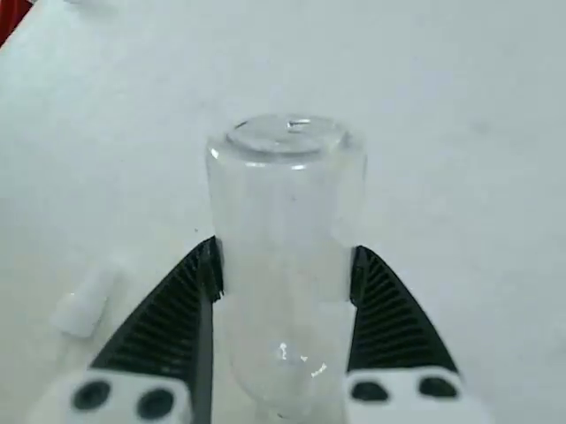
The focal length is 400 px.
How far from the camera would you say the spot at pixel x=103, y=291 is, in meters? I'd say 0.243 m.
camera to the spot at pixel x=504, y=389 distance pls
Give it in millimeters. Around 161 mm.
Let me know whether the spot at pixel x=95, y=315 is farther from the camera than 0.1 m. Yep.
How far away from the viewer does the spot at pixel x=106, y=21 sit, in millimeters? Looks like 362 mm.
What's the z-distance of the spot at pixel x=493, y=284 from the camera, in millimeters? 178 mm, roughly.
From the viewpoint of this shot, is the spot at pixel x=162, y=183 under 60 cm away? Yep.
